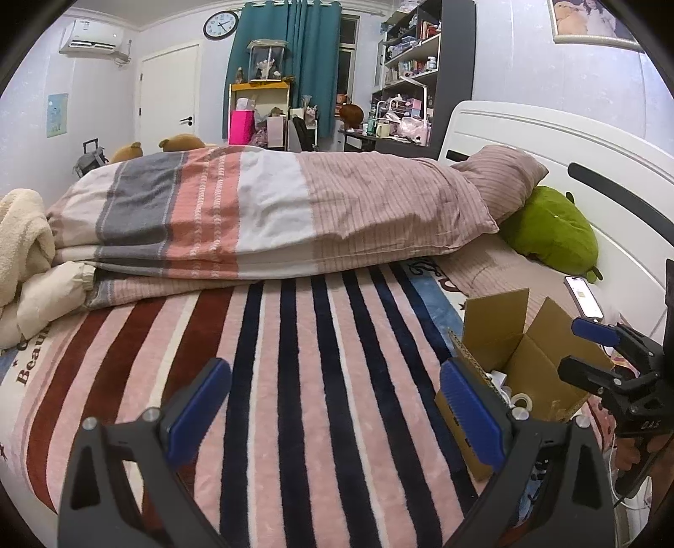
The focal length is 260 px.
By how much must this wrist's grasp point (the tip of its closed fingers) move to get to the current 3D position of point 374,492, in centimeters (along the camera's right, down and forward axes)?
(4.5, 20.6, 9.7)

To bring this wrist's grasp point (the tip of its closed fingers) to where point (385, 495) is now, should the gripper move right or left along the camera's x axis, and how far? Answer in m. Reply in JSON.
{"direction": "right", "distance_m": 0.058}

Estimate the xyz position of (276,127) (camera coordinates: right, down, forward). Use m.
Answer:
(-0.566, -1.514, 2.119)

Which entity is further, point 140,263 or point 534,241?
point 534,241

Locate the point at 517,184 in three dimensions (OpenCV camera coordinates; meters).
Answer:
(0.475, -0.262, 0.516)

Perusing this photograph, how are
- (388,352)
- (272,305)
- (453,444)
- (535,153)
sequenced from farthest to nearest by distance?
1. (535,153)
2. (272,305)
3. (388,352)
4. (453,444)

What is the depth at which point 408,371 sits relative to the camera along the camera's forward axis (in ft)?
1.271

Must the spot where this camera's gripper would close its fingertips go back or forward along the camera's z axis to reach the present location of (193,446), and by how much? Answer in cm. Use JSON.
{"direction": "back", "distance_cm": 6.2}

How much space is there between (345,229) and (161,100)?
3205mm

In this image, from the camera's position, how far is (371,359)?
1.328 feet

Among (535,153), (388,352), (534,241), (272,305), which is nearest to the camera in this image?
(388,352)

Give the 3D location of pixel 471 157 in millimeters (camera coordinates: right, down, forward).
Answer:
(371, -347, 575)

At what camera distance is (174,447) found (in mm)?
57

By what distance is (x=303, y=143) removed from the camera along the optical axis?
1.782 metres

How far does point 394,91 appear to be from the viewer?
1839mm

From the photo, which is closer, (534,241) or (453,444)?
(453,444)

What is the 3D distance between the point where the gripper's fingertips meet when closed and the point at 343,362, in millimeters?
280

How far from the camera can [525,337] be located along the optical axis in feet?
1.011

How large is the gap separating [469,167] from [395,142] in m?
0.881

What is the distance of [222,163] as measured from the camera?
22.02 inches

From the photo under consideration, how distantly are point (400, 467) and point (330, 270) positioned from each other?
39.8cm

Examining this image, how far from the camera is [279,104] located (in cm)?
219.1

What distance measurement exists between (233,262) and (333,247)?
210 millimetres

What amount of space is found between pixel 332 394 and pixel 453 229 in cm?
44.7

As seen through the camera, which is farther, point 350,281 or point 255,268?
point 350,281

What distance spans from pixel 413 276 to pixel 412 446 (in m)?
0.424

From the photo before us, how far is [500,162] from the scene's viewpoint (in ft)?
1.677
